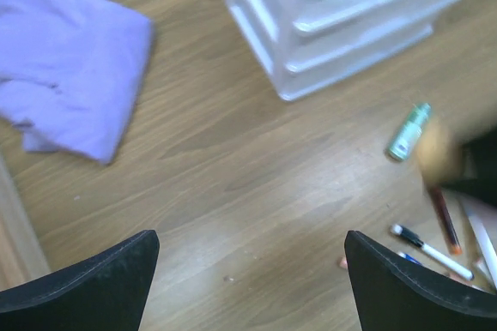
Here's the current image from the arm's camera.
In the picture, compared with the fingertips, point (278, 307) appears lower.
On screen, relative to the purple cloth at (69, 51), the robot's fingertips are lower.
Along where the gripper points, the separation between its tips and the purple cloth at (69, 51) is 0.299 m.
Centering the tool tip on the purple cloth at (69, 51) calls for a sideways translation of 0.222 m left.
